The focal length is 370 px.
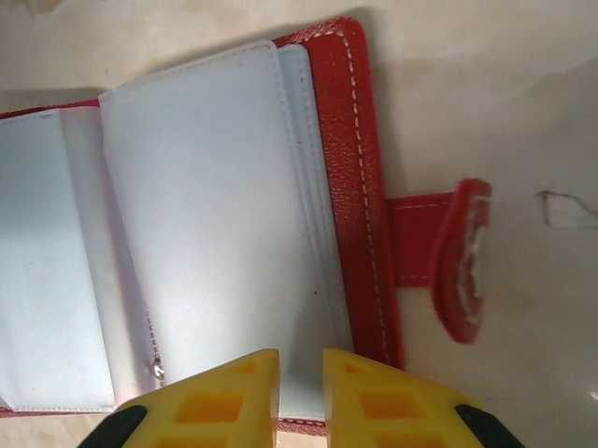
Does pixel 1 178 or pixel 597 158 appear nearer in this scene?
pixel 597 158

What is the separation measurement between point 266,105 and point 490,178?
5.2 centimetres

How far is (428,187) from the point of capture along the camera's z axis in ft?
0.272

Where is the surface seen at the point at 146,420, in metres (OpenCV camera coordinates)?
(-0.026, 0.032, 0.061)

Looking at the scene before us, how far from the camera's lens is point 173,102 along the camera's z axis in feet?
0.302

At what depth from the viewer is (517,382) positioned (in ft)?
0.270

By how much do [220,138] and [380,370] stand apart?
0.064 m

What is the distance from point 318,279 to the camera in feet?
0.294

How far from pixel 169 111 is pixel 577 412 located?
11.7 cm

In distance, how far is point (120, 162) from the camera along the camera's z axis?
10.3cm

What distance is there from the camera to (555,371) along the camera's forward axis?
0.079m

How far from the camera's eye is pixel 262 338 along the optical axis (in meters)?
0.097

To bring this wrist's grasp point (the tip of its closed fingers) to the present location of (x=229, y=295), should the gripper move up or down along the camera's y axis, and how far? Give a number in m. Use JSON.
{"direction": "up", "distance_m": 0.017}

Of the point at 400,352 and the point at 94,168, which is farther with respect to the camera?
the point at 94,168

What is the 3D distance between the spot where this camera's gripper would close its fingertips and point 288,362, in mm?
5

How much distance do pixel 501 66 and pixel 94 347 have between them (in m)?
0.138

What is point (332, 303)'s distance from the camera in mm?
90

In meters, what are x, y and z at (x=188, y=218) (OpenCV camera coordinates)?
(-0.029, -0.002, 0.097)

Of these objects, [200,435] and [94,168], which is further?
[94,168]

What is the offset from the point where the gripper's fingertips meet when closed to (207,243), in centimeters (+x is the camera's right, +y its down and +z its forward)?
(-2.5, -3.1, 0.3)

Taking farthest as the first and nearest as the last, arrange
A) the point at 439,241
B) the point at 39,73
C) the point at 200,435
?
the point at 39,73, the point at 439,241, the point at 200,435

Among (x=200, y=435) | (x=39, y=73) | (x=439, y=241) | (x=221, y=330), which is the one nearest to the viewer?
(x=200, y=435)

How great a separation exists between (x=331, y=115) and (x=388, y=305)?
46 mm

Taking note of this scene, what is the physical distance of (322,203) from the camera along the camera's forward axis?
8.6 centimetres

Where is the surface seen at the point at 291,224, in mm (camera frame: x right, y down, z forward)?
(-2, -1, 89)

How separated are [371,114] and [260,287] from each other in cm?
5.0

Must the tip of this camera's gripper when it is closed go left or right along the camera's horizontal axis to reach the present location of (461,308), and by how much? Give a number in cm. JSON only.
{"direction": "right", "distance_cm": 3.6}
